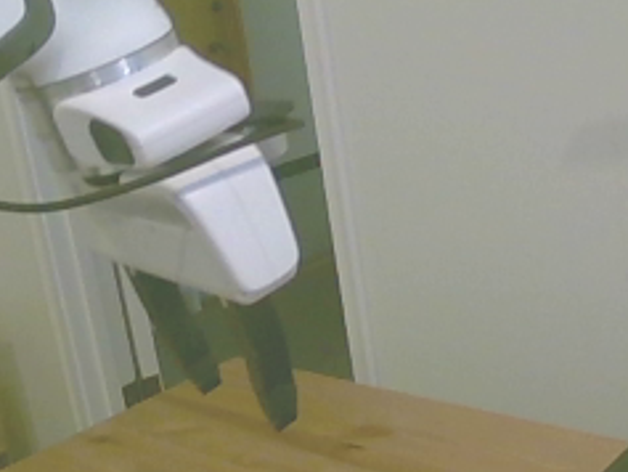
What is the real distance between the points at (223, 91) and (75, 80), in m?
0.07
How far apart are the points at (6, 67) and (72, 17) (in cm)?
4.4
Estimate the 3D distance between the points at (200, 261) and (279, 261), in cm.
4.7
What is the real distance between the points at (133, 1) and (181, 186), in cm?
10.0
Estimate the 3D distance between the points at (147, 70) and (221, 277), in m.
0.11
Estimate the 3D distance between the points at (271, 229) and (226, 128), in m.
0.05
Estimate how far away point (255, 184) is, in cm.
50.0
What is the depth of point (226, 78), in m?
0.51
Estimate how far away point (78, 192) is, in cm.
61.9
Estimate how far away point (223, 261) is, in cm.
50.5
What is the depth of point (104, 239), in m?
0.62
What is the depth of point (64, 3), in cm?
48.7
